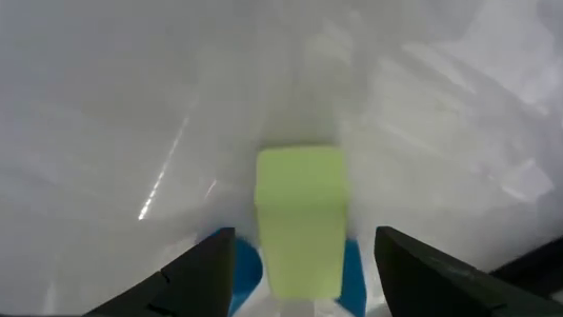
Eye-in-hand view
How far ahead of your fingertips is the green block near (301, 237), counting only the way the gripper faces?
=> 0.7 centimeters
